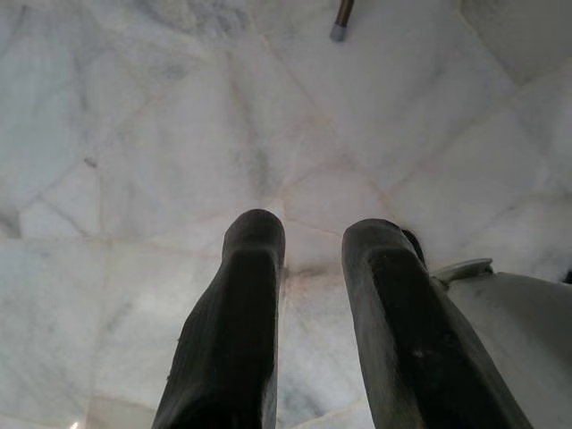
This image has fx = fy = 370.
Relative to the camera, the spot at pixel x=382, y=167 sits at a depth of 24.9 in.
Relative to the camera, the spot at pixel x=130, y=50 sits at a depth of 28.4 in.
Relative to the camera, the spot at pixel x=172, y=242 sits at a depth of 27.4 in.
